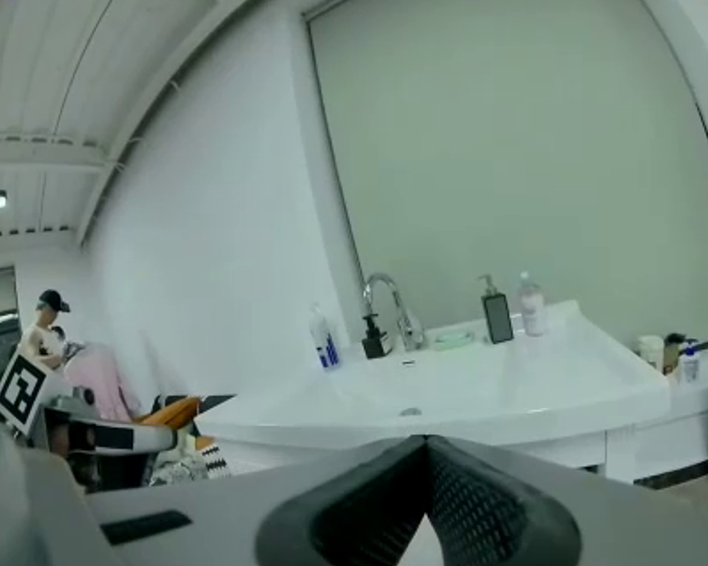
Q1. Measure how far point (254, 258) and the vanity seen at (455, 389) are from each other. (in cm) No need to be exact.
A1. 103

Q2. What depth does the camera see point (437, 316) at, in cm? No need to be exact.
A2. 99

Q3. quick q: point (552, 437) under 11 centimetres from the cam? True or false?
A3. False.

